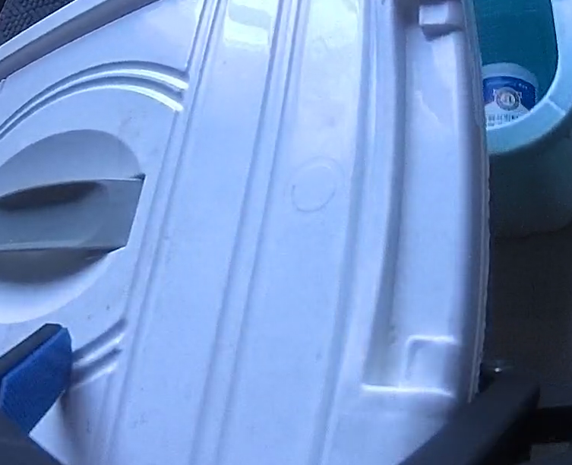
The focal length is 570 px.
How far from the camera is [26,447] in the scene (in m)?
0.065

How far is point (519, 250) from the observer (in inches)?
12.59

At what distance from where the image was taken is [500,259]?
1.065 feet

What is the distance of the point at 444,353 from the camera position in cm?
8.7

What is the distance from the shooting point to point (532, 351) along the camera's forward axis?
29.6 centimetres

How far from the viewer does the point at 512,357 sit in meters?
0.302

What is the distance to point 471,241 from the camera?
0.093 meters

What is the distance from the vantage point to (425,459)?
0.222 ft

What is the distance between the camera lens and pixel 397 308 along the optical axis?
0.093 metres
